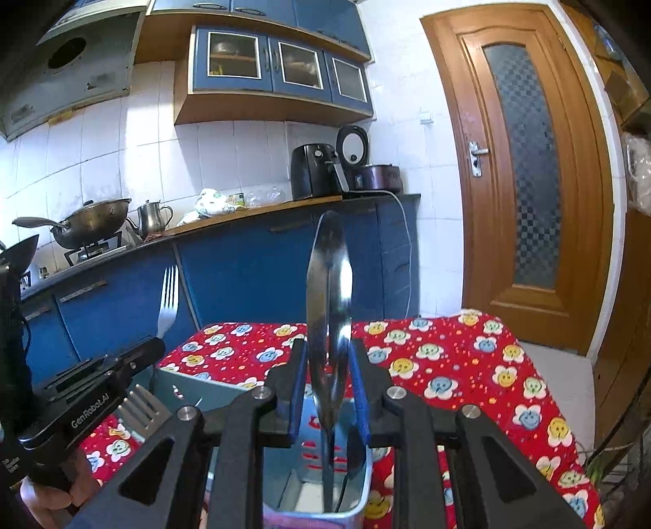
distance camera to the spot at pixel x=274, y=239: 752mm
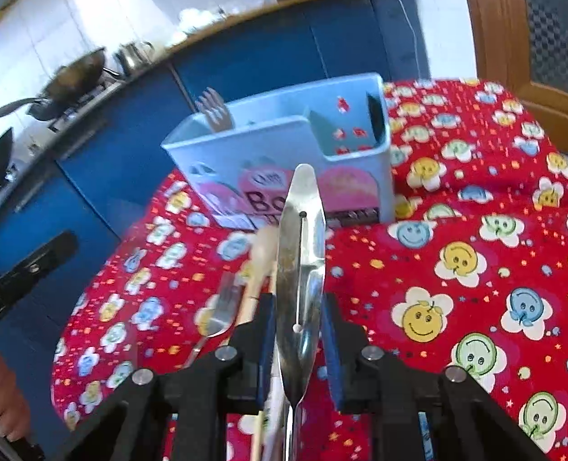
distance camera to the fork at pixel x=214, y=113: 189mm
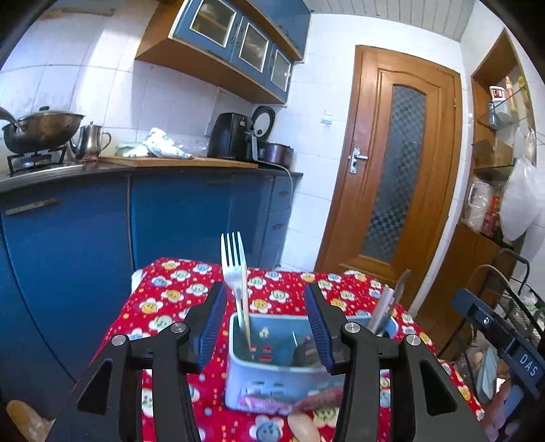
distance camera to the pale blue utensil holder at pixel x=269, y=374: 139mm
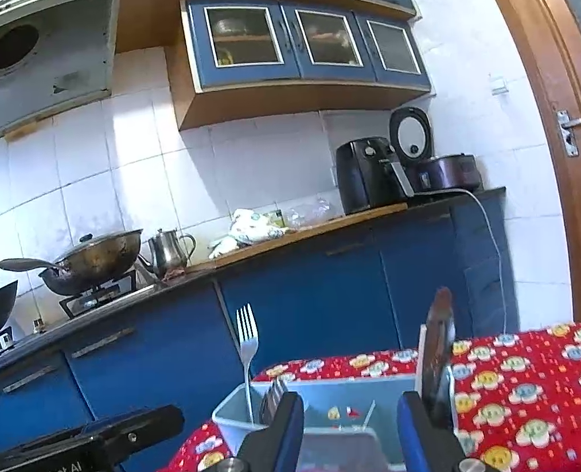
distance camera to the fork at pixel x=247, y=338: 336mm
